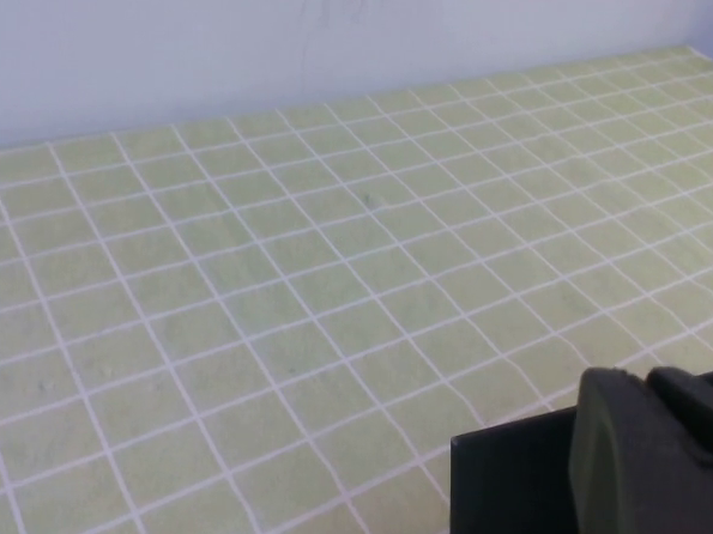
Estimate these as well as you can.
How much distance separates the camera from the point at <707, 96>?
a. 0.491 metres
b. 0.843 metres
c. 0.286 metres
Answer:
b.
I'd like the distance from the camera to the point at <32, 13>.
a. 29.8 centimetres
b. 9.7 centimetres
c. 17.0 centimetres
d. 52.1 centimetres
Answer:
d.
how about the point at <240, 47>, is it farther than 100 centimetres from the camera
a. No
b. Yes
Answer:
a.
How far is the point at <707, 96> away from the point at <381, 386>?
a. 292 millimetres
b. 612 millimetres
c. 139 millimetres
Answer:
b.
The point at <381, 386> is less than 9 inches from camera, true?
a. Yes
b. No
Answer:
b.
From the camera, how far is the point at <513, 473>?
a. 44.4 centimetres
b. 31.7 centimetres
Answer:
b.
